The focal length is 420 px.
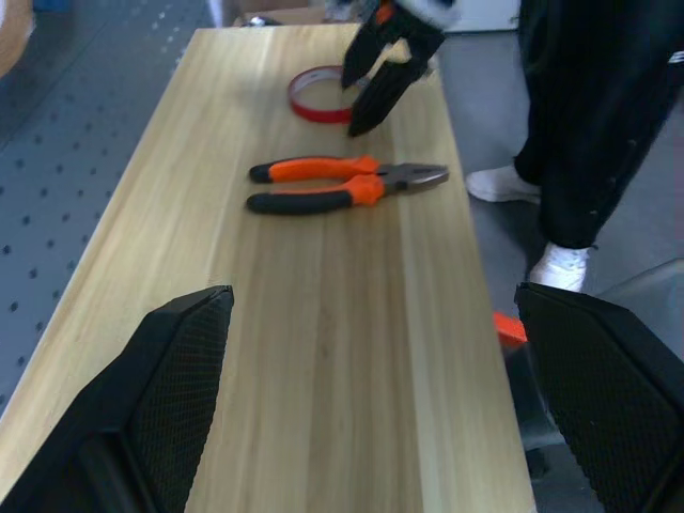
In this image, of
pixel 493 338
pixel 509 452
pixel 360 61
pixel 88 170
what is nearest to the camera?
pixel 509 452

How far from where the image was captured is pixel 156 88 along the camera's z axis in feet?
1.404

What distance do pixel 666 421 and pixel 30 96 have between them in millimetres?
347

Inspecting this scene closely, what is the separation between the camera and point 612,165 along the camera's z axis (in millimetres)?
845

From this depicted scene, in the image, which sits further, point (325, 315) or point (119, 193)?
point (119, 193)

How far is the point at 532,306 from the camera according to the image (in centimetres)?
9.9

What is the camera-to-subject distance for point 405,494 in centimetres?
20.8

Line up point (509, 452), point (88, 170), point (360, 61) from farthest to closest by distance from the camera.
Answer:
point (360, 61), point (88, 170), point (509, 452)

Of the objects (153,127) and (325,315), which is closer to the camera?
(325,315)

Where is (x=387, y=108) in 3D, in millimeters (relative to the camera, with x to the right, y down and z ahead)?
(38, -128, 355)

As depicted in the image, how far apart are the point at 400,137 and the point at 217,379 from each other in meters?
0.335

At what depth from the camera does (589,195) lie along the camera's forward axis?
90.9cm

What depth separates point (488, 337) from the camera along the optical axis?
0.850 ft

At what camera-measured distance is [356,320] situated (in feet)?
0.886

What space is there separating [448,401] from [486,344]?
44mm

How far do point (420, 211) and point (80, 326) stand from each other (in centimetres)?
25.0

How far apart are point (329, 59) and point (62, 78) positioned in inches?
10.91

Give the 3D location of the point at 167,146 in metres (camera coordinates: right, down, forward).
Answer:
(-0.161, -0.105, 0.389)

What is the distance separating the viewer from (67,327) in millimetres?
274

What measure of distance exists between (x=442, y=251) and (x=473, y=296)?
41 mm

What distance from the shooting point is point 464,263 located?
0.294m

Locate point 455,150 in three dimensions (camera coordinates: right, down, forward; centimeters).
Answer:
(10.0, -9.7, 37.3)

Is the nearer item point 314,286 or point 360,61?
point 314,286
